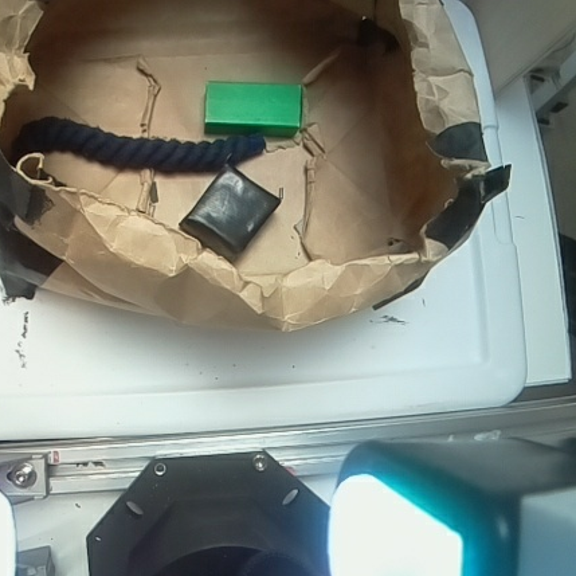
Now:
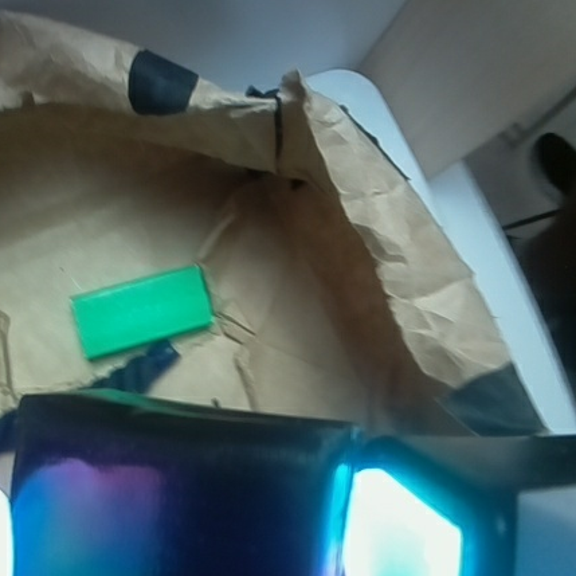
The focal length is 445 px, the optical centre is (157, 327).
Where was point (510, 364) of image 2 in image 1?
[477, 124]
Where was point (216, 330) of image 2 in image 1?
[298, 141]
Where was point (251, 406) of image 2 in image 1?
[305, 201]
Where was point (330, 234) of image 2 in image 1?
[403, 96]
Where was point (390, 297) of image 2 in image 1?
[414, 71]
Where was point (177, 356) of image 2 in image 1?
[265, 149]
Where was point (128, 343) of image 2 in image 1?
[236, 121]
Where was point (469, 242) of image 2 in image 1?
[512, 153]
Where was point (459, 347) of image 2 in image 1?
[448, 107]
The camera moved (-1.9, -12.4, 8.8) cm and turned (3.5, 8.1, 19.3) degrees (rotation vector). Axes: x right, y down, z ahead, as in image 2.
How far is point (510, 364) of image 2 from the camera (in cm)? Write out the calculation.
Same point in image 1: (477, 124)
Lens distortion: too large to triangulate
Estimated depth ≈ 11.6 cm
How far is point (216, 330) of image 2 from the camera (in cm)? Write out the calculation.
Same point in image 1: (298, 141)
Lens distortion: small
Corrected for the turn = (298, 141) rotated by (-3.5, -8.1, -19.3) degrees = (169, 152)
Parallax in y = 152 − 330 = -178 px
Pixels from centre = 152 − 327 = -175 px
Depth = (focal length × move down − pixels from centre × move ahead) / parallax = (445 × (-12.4) − (-175) × 8.8) / (-178) = (-5518 − (-1540)) / (-178) = -3978 / (-178) = 22.3 cm
